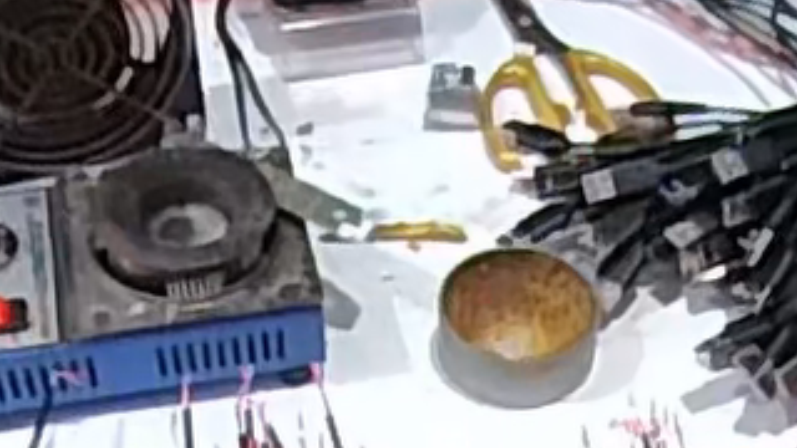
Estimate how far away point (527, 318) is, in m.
0.587
